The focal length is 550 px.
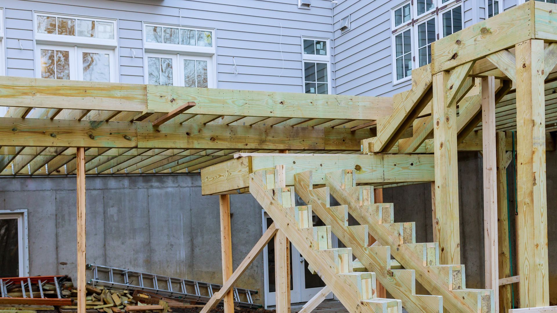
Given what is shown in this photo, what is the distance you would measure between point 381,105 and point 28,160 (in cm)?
567

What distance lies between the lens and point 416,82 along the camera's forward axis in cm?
505

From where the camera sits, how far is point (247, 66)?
11.5 m

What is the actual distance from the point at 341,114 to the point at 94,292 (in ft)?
21.6

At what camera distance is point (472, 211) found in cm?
985

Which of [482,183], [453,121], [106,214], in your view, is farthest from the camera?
[106,214]

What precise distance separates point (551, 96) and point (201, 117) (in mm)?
4209

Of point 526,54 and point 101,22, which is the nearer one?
point 526,54

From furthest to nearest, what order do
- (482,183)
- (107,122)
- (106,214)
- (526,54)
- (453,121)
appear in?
1. (106,214)
2. (482,183)
3. (107,122)
4. (453,121)
5. (526,54)

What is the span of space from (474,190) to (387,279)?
5.99 m

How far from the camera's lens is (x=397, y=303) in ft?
12.1

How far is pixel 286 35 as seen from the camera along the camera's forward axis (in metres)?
11.9

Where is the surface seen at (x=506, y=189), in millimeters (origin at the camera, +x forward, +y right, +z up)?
(8023, 3340, -478)

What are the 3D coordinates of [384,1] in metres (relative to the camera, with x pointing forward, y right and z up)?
(10.86, 2.10, 3.08)

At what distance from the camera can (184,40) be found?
10945mm

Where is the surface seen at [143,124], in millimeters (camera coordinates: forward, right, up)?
(6977, -1715, 404)

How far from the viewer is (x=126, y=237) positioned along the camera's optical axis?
38.6 ft

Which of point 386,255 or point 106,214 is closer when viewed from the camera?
point 386,255

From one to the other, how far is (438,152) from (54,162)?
25.1ft

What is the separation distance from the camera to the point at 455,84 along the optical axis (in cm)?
442

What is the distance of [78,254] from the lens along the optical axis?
654cm

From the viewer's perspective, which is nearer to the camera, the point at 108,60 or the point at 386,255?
the point at 386,255

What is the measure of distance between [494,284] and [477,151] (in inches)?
198
